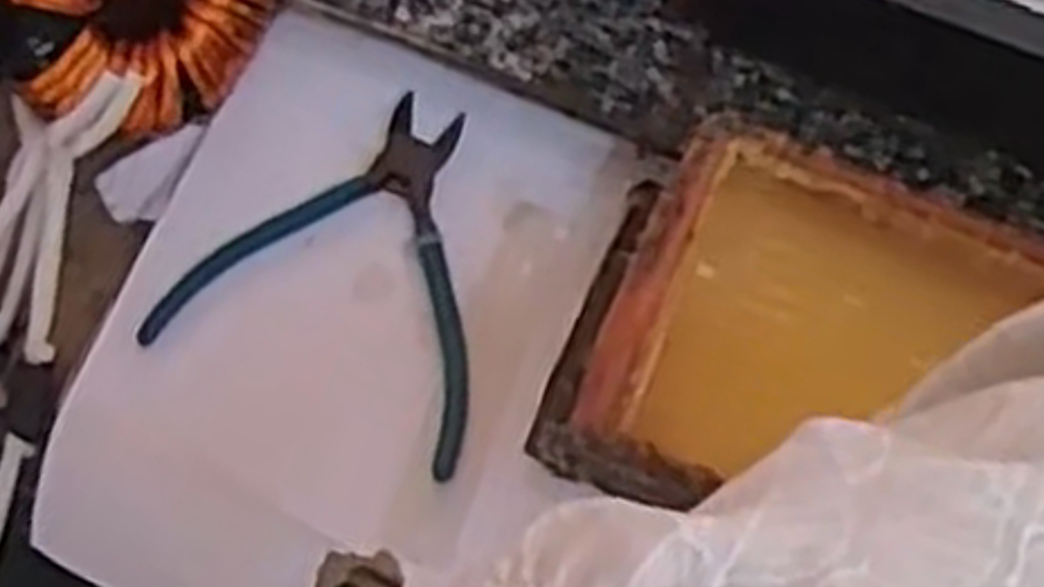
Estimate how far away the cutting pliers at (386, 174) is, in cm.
64.1
